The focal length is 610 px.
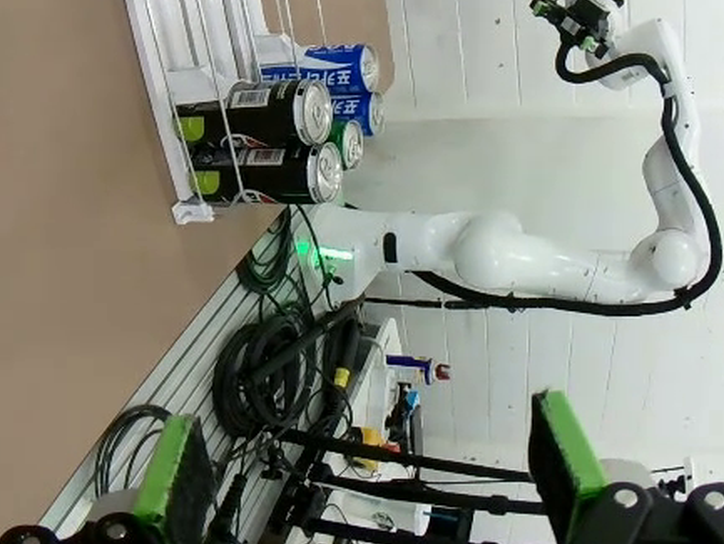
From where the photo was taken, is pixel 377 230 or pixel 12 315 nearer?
pixel 12 315

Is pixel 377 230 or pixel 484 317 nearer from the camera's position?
pixel 377 230

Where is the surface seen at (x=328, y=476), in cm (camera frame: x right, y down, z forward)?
(-6.7, 39.9, 113.9)

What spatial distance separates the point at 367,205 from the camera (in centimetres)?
241.3

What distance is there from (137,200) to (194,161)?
0.066m

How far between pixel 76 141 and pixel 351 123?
0.261 m

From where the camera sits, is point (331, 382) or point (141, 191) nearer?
point (141, 191)

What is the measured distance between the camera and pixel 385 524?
1165 millimetres

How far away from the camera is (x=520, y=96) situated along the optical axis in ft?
6.581

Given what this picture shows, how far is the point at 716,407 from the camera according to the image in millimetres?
2453

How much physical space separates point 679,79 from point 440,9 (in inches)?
45.88

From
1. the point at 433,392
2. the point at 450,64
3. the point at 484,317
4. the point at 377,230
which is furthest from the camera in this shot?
the point at 433,392

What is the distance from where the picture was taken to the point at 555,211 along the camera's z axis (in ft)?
7.024

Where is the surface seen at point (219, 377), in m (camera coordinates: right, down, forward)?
(-0.213, 0.159, 0.886)

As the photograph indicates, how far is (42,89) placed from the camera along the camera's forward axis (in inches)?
15.11

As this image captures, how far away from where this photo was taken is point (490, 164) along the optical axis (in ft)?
7.017

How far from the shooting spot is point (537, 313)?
2.498m

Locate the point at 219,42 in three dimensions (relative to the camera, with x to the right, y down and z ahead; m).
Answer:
(-0.146, -0.230, 0.573)

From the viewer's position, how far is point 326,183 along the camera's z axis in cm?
51.8

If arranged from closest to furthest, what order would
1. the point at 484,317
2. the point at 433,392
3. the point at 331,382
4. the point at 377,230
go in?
the point at 377,230 → the point at 331,382 → the point at 484,317 → the point at 433,392

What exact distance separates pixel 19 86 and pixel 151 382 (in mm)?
477

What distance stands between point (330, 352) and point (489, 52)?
124.7cm

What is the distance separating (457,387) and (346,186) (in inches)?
45.02
